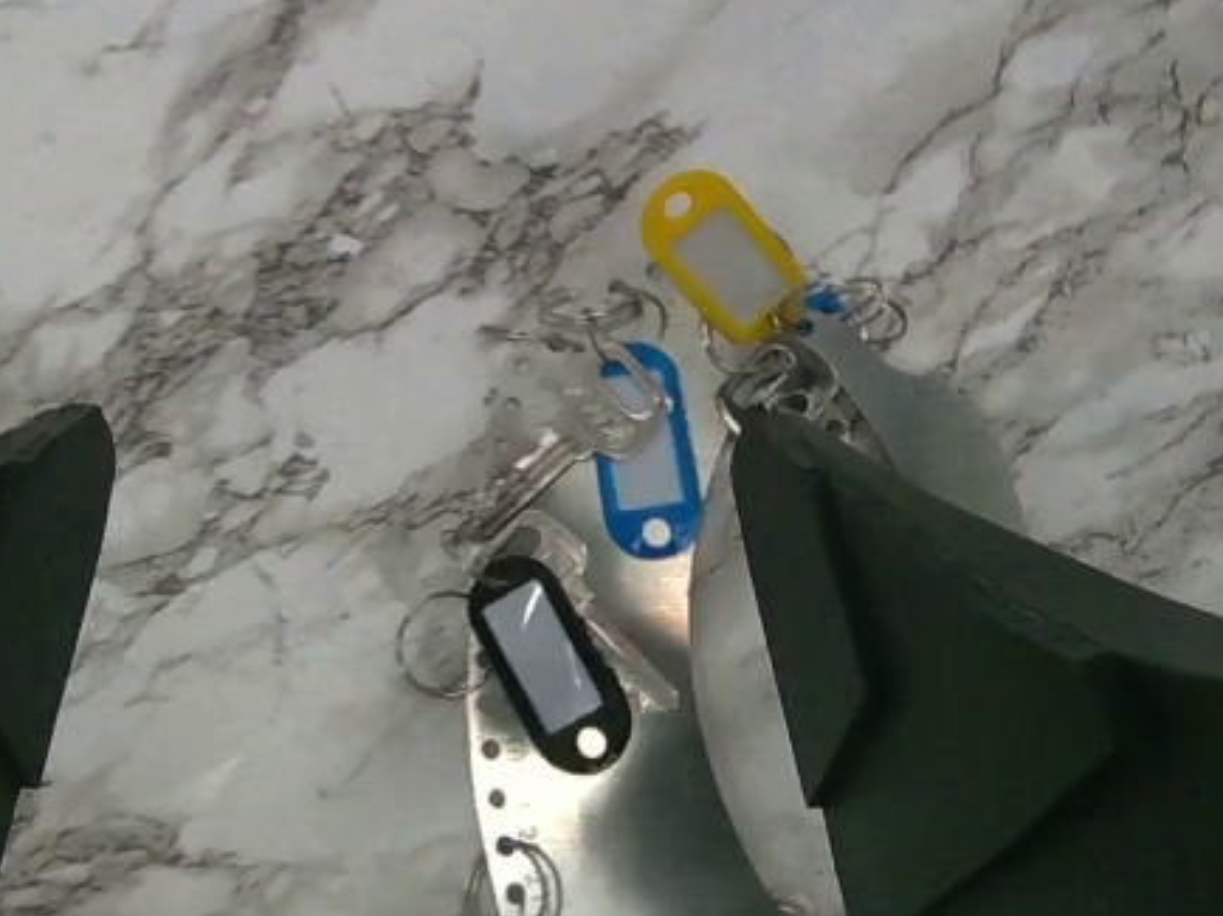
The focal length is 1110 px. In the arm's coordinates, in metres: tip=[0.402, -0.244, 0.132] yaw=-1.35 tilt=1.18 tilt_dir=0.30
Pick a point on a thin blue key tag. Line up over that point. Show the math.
Thin blue key tag: at (646, 489)
Spot straight below the gripper: (529, 518)
Offset right in the image ≈ 0.027 m
Offset up in the image ≈ 0.005 m
Image right, in the arm's axes = (cos(yaw), sin(yaw)) = (cos(-1.35), sin(-1.35)) = (0.219, -0.976)
Image up, in the arm's axes = (-sin(yaw), cos(yaw)) = (0.976, 0.219)
Move = offset right × image right + offset up × image up = 0.027 × (0.219, -0.976) + 0.005 × (0.976, 0.219) = (0.011, -0.025) m
New position = tip + move = (0.402, -0.244) + (0.011, -0.025) = (0.413, -0.269) m
Distance to move = √(0.011² + (-0.025)²) = 0.027 m
Already lined up (within 0.02 m)? 0.027 ≥ 0.02, so no
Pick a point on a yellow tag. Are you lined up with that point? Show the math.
Yellow tag: at (734, 269)
Spot straight below the gripper: (529, 518)
Offset right in the image ≈ 0.049 m
Offset up in the image ≈ 0.048 m
Image right, in the arm's axes = (cos(yaw), sin(yaw)) = (cos(-1.35), sin(-1.35)) = (0.219, -0.976)
Image up, in the arm's axes = (-sin(yaw), cos(yaw)) = (0.976, 0.219)
Move = offset right × image right + offset up × image up = 0.049 × (0.219, -0.976) + 0.048 × (0.976, 0.219) = (0.058, -0.037) m
New position = tip + move = (0.402, -0.244) + (0.058, -0.037) = (0.460, -0.281) m
Distance to move = √(0.058² + (-0.037)²) = 0.069 m
Lined up (within 0.02 m)? 0.069 ≥ 0.02, so no
